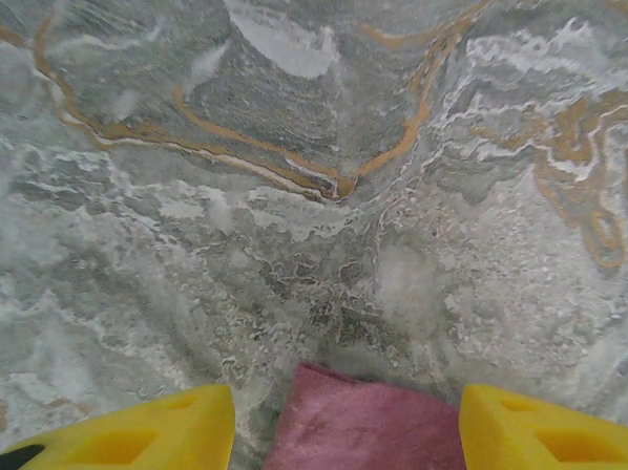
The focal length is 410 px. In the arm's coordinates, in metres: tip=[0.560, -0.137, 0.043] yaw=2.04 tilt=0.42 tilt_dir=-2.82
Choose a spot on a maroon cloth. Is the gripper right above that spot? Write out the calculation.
Maroon cloth: pixel (355, 441)
Spot straight below the gripper: (344, 393)
Gap right in the picture ≈ 0.004 m
Gap up in the picture ≈ -0.017 m
Picture right, in the arm's axes = (cos(yaw), sin(yaw)) = (cos(2.04), sin(2.04)) = (-0.452, 0.892)
Picture up, in the arm's axes = (-sin(yaw), cos(yaw)) = (-0.892, -0.452)
Move = gap right * picture right + gap up * picture up = 0.004 * (-0.452, 0.892) + (-0.017) * (-0.892, -0.452) = (0.013, 0.011) m
Goal = tip + move = (0.560, -0.137) + (0.013, 0.011) = (0.573, -0.126) m
Distance to move = sqrt(0.013^2 + 0.011^2) = 0.017 m
Lined up (within 0.02 m)? 0.017 < 0.02, so yes
